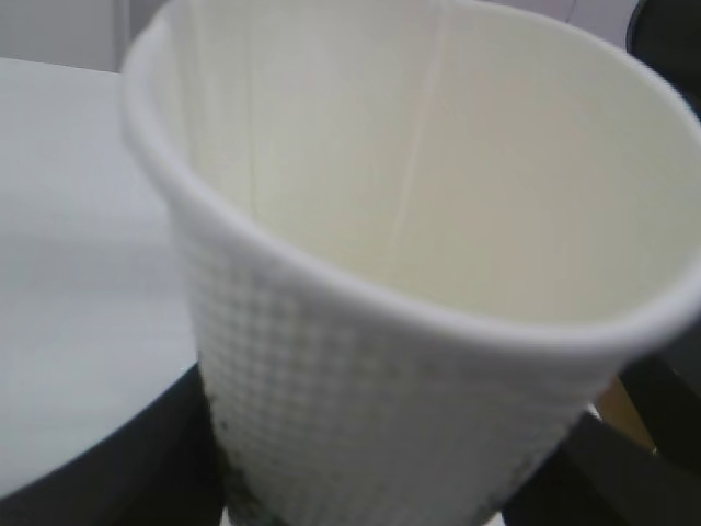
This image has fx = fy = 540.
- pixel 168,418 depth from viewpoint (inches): 3.0
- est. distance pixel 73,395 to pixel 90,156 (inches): 7.8
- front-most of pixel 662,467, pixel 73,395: pixel 662,467
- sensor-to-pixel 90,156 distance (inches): 14.2
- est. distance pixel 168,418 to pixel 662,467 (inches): 2.6
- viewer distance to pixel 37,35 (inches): 22.2
